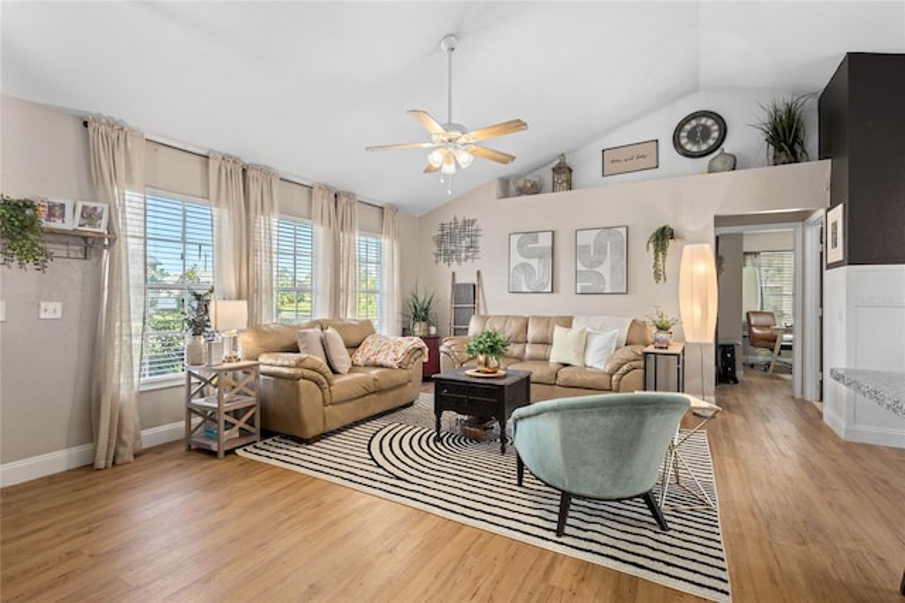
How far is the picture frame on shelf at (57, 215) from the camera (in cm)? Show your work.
Edge pixels: (38, 213), (73, 213)
Physical size ≈ 25.0 cm
Apparent size = 73 - 38 = 35 px
Focal length ≈ 450 px
Depth = focal length · physical size / apparent size = 450 · 25.0 / 35 = 321.4 cm
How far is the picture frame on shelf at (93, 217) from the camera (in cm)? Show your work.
Edge pixels: (73, 217), (108, 217)
Physical size ≈ 25.8 cm
Apparent size = 108 - 73 = 35 px
Depth = focal length · physical size / apparent size = 450 · 25.8 / 35 = 331.7 cm
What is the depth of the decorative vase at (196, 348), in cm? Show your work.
Edge pixels: (195, 335), (195, 365)
Physical size ≈ 25.9 cm
Apparent size = 365 - 335 = 30 px
Depth = focal length · physical size / apparent size = 450 · 25.9 / 30 = 388.5 cm
